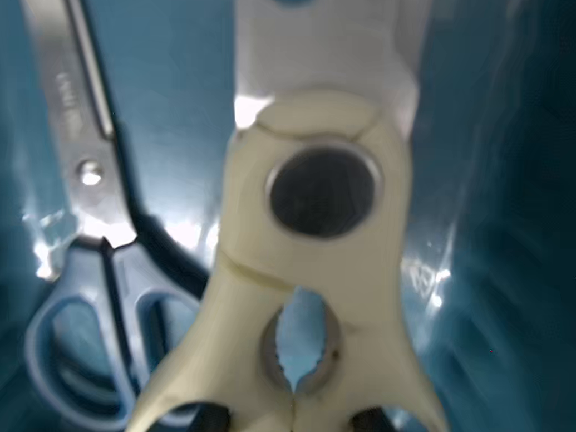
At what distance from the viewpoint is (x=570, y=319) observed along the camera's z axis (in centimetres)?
8.8

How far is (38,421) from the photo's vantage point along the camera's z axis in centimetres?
13.5

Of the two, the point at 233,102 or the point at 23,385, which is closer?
the point at 233,102

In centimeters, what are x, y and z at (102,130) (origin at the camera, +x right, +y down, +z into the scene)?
(-5.2, -2.2, 10.5)

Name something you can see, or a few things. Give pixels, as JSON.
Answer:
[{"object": "pale-yellow shears", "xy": [320, 223]}]

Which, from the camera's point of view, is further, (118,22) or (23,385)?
(23,385)

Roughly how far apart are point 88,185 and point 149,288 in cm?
3.4

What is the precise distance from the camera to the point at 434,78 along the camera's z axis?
99 mm

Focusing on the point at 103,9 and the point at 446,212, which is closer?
the point at 103,9

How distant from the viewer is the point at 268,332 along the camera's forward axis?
3.20 inches

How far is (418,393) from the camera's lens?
0.079m

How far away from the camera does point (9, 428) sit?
0.124 m

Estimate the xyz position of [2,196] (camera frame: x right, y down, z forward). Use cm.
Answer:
(-8.1, -0.5, 10.8)

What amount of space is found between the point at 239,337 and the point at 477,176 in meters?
0.082

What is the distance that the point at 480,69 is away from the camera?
9.8 cm

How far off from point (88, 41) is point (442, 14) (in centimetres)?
9.1

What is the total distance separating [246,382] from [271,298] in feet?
0.068

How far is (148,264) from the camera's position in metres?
0.118
